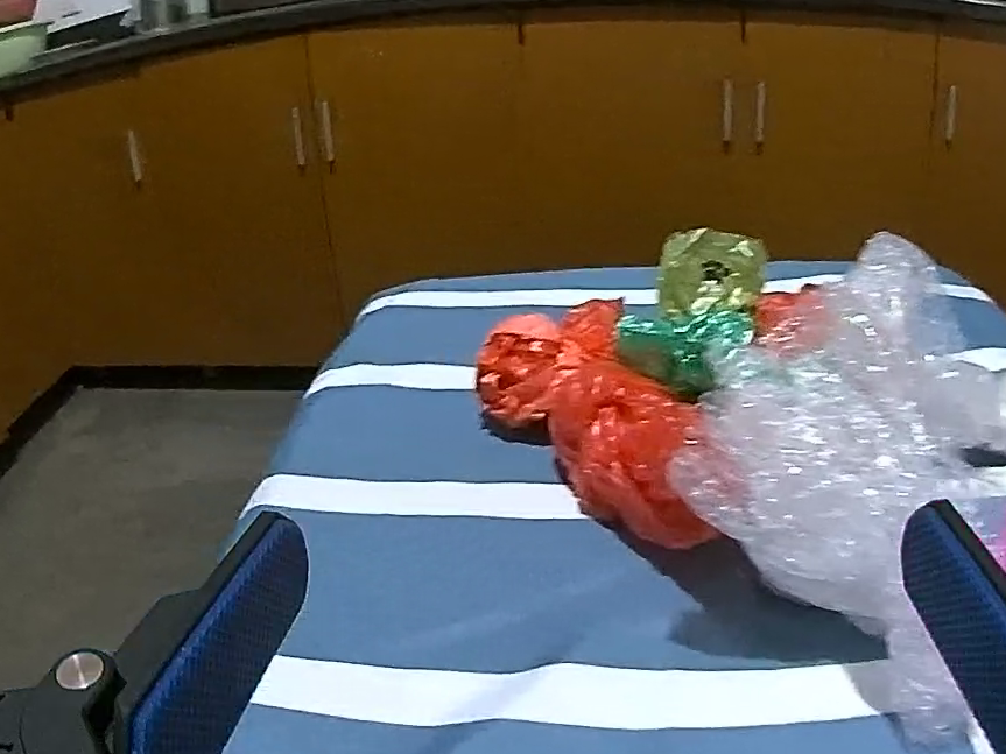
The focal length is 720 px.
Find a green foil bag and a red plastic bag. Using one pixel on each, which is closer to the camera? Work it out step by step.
Green foil bag: pixel (709, 273), depth: about 41.3 cm
Red plastic bag: pixel (618, 425), depth: about 34.7 cm
Comparison: 34.7 < 41.3
Closer: red plastic bag
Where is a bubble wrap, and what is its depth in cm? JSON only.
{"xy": [844, 421], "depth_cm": 24.9}
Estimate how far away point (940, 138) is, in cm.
123.4
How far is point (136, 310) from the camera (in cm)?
131.7
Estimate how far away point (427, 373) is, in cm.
49.6
